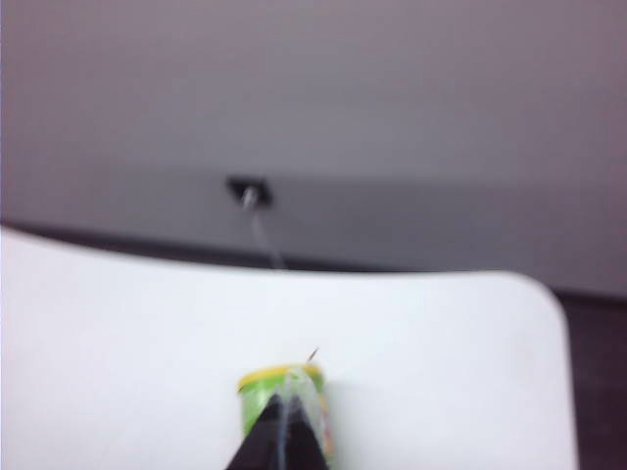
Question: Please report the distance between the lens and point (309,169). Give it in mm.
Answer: 827 millimetres from the camera.

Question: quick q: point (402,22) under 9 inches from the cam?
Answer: no

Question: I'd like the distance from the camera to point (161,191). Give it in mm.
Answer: About 1000 millimetres.

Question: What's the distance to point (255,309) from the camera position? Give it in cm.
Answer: That's 45.6 centimetres.

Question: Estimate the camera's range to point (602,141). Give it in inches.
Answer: 25.0 inches or so.

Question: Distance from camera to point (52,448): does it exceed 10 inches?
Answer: yes

